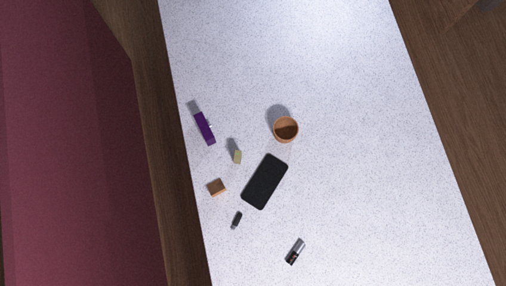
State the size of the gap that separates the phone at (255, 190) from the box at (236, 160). 5 centimeters
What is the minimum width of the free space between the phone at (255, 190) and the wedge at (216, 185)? 4 centimeters
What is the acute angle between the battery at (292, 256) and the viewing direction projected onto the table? 33 deg
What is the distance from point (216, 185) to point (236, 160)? 9 centimeters
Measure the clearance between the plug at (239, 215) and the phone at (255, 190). 3 centimeters
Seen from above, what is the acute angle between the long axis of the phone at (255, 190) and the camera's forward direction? 28 deg
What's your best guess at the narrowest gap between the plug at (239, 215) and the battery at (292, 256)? 16 centimeters
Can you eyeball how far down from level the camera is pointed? 76 deg
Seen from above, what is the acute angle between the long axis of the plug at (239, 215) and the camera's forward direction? 21 deg
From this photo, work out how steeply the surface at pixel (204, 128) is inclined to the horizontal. 0 deg
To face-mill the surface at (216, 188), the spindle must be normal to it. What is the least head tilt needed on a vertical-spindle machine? 52 deg
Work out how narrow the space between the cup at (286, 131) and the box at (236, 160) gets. 11 centimeters
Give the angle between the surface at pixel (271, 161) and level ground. 0 deg
